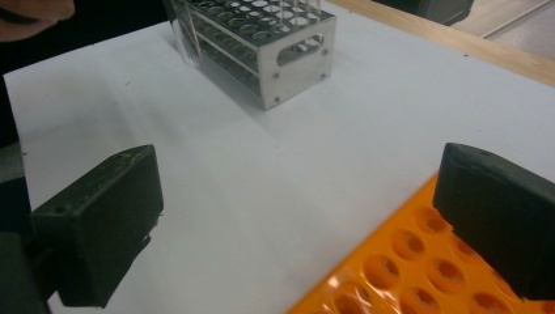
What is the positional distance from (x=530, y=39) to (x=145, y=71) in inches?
87.05

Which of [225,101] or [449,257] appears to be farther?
[225,101]

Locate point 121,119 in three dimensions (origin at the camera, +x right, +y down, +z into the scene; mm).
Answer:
(-178, -42, 323)

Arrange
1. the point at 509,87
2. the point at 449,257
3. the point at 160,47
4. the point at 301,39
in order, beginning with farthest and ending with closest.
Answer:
the point at 160,47, the point at 509,87, the point at 301,39, the point at 449,257

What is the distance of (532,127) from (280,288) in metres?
0.284

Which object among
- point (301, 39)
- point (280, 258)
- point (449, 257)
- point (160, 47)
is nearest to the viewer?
point (449, 257)

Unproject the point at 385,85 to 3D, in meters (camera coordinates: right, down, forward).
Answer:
(0.127, -0.084, 0.334)

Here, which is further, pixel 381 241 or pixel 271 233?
pixel 271 233

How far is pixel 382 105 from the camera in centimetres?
31.1

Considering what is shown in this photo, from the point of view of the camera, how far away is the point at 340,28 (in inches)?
17.21

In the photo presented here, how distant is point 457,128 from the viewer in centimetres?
28.0

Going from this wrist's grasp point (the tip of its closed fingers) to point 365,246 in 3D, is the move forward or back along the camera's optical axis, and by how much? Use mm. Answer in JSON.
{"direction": "forward", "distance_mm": 46}

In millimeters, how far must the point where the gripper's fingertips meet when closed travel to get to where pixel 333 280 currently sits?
70

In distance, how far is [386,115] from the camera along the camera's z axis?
300 mm

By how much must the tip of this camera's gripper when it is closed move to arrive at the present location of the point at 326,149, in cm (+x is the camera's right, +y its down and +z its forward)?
(3.8, -1.3, 16.0)

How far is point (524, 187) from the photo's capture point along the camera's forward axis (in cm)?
6.1

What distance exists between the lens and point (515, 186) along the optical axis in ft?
0.205

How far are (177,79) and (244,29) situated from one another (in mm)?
128

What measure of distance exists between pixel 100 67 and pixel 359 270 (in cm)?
43.2

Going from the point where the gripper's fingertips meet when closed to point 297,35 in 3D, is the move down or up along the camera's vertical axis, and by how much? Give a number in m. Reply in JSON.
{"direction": "up", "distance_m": 0.127}

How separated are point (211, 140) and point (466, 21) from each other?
2.255 m

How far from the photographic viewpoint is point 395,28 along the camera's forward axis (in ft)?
1.542

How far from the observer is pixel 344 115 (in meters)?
0.304

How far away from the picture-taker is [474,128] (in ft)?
0.914

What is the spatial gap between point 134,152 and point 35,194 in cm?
25.5

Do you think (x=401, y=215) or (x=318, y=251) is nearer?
(x=401, y=215)

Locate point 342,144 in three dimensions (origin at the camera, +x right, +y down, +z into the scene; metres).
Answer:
(0.063, -0.012, 0.276)
